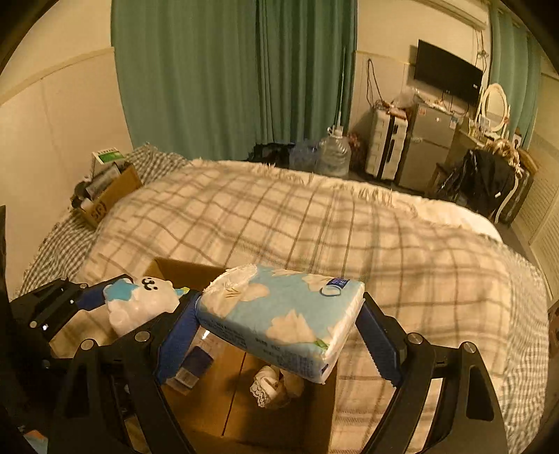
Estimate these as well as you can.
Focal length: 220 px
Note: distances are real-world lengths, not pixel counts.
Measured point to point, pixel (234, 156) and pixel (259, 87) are 32.3 inches apart.
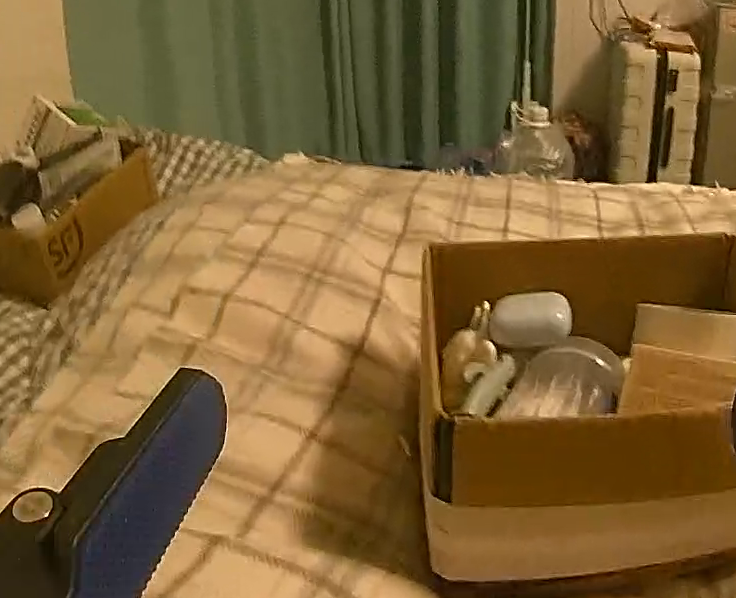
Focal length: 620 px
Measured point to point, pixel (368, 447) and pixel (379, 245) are 8.9 inches apart.
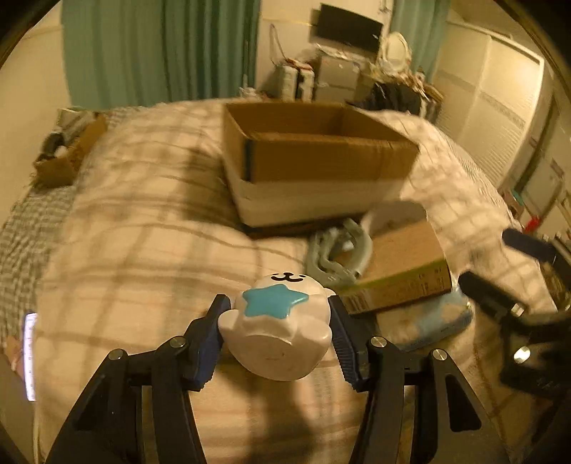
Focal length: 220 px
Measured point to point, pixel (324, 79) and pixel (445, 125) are 63.0 inches apart.
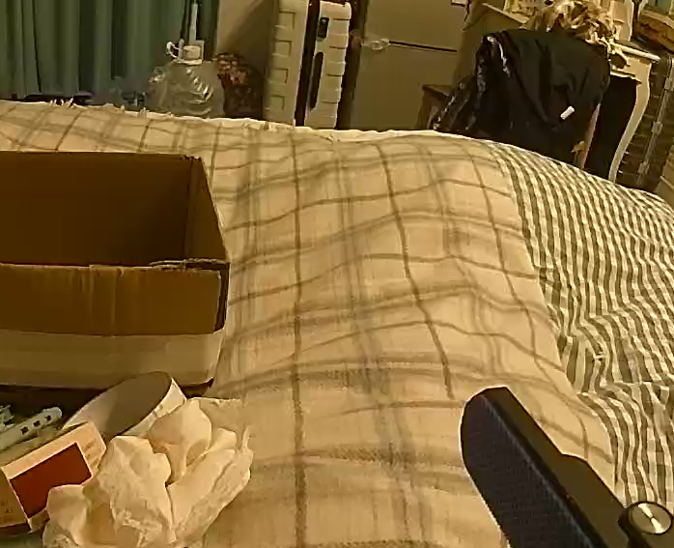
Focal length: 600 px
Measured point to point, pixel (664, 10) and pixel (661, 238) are 98.6 inches apart.
